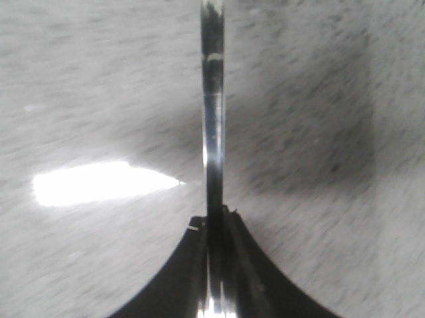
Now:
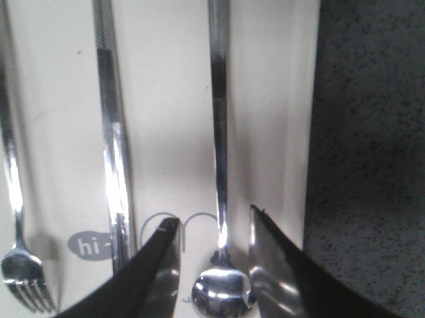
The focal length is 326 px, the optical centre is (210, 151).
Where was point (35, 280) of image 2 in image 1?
out of view
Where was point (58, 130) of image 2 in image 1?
out of view
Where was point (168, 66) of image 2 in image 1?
out of view
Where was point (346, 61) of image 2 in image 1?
out of view
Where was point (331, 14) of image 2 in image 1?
out of view
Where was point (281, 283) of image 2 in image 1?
on the gripper
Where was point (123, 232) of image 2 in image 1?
out of view
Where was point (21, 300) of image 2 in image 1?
out of view
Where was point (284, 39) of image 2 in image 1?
out of view
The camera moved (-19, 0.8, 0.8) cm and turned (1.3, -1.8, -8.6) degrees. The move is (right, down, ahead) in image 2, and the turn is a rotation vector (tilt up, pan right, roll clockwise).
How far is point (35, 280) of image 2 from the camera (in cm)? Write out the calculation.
Match in image 1: out of view, so can't triangulate
Depth by eye ≈ 17.6 cm
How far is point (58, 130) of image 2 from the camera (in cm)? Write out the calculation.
Match in image 1: out of view, so can't triangulate
Depth by eye ≈ 17.0 cm
